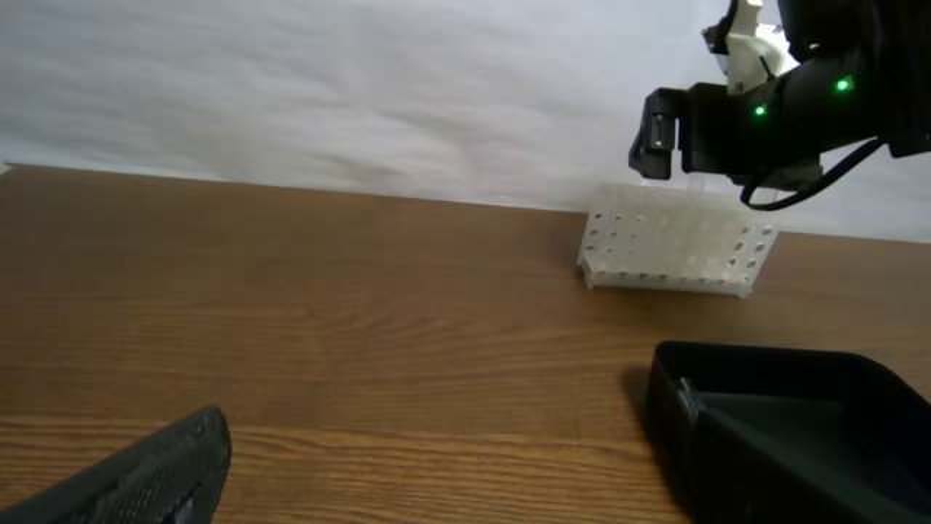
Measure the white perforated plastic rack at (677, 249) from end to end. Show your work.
Real size ≈ 18.6 cm
Edges: (584, 233), (771, 246)
Size in pixels = √((771 − 584)² + (246 − 233)²) = 187 px
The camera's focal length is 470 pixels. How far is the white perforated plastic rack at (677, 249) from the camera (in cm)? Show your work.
Depth = focal length × real size / size in pixels = 470 × 18.6 / 187 = 46.7 cm
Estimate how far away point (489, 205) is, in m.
0.637
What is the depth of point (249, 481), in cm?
26.5
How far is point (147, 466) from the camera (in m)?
0.073
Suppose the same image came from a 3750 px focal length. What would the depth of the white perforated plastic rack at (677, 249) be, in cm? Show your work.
Depth = focal length × real size / size in pixels = 3750 × 18.6 / 187 = 373.0 cm
